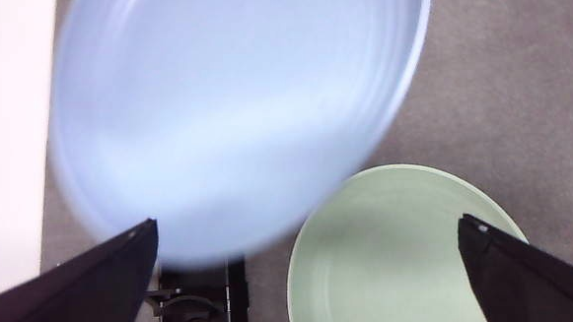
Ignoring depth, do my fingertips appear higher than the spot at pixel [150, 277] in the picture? yes
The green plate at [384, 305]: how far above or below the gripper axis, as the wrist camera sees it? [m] down: 0.172 meters
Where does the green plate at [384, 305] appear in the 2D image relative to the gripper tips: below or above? below
